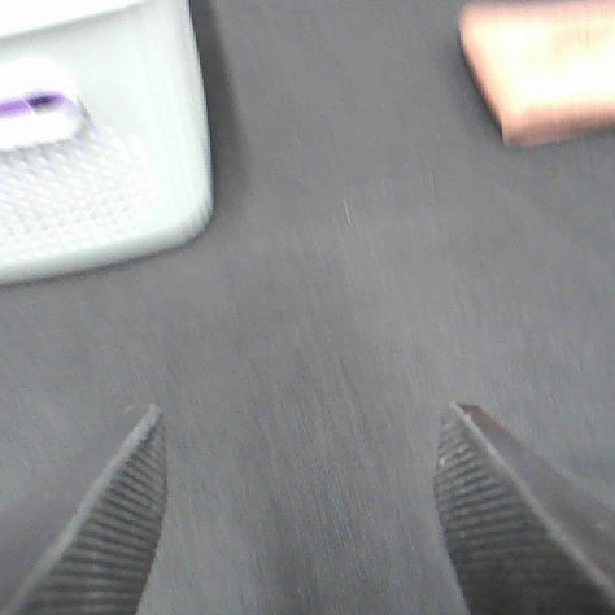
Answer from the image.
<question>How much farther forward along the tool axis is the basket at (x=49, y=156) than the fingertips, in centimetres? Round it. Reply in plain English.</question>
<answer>The forward distance from the fingertips along the tool axis to the basket at (x=49, y=156) is 27cm.</answer>
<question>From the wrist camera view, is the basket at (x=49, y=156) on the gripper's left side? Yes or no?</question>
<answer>yes</answer>
